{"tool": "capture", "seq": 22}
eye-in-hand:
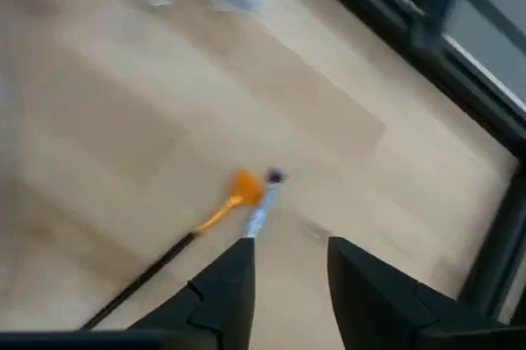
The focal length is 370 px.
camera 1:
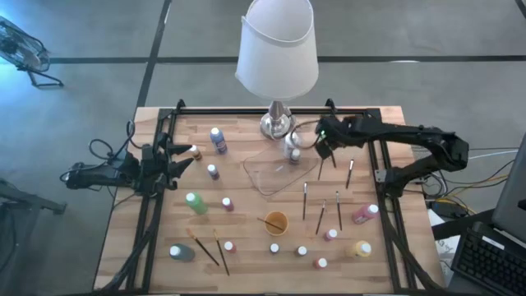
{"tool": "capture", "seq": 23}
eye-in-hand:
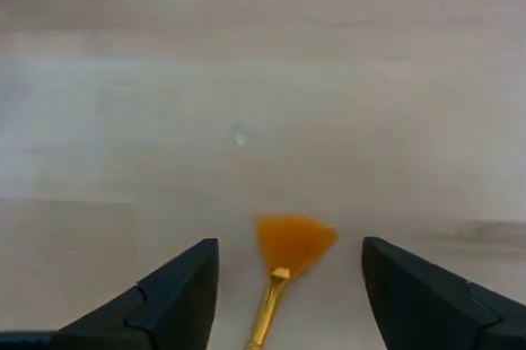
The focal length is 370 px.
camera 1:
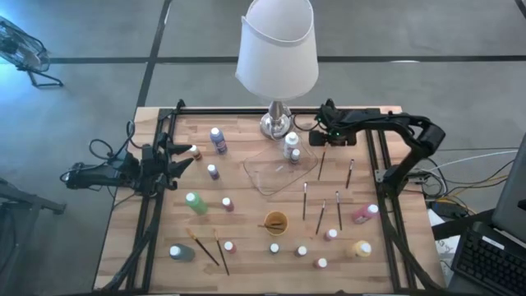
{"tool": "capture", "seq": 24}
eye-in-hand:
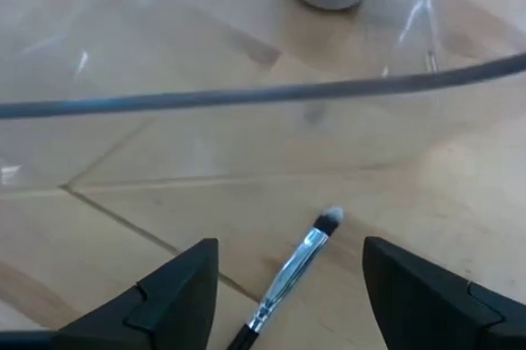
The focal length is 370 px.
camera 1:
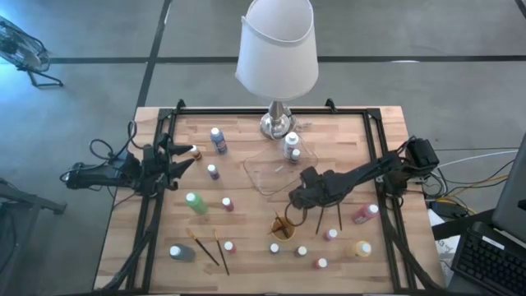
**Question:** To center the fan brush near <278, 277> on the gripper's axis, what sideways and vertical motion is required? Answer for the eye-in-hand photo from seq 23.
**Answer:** Left 0.2 inches; down 0.4 inches.

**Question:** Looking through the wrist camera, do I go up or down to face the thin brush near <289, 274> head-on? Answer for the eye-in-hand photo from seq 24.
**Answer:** Down.

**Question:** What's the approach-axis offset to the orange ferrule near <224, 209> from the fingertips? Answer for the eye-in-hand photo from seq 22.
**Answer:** 4.5 inches.

